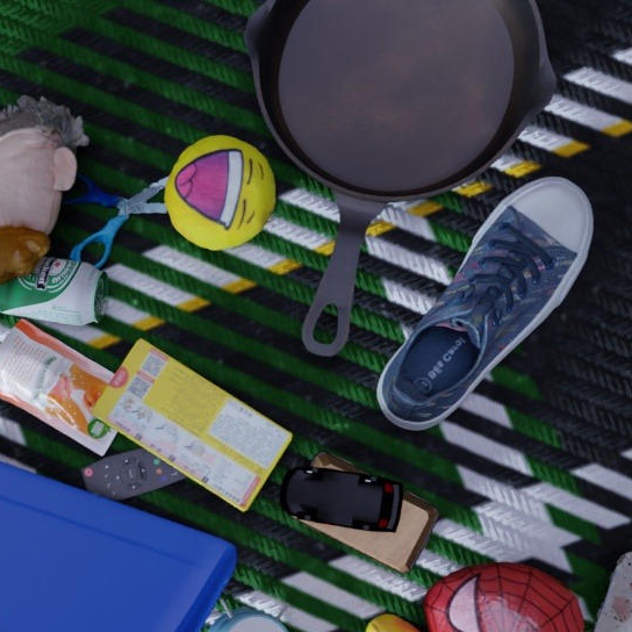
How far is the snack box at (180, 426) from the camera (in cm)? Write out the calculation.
Opposite edges: (114, 374), (271, 474)
Physical size ≈ 15.3 cm
Size in the image = √((271 - 114)² + (474 - 374)²) = 186 px
Focal length ≈ 1070 px
Distance from the camera = focal length · physical size / size in the image = 1070 · 15.3 / 186 = 88.0 cm
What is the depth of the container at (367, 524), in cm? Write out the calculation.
Opposite edges: (287, 473), (426, 544)
Physical size ≈ 12.5 cm
Size in the image = √((426 - 287)² + (544 - 473)²) = 156 px
Distance from the camera = focal length · physical size / size in the image = 1070 · 12.5 / 156 = 85.7 cm
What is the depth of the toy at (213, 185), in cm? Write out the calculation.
Opposite edges: (220, 135), (220, 251)
Physical size ≈ 9.6 cm
Size in the image = 251 - 135 = 116 px
Distance from the camera = focal length · physical size / size in the image = 1070 · 9.6 / 116 = 88.6 cm
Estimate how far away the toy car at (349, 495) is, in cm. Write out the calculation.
Opposite edges: (280, 489), (401, 508)
Physical size ≈ 9.3 cm
Size in the image = √((401 - 280)² + (508 - 489)²) = 122 px
Distance from the camera = focal length · physical size / size in the image = 1070 · 9.3 / 122 = 81.6 cm
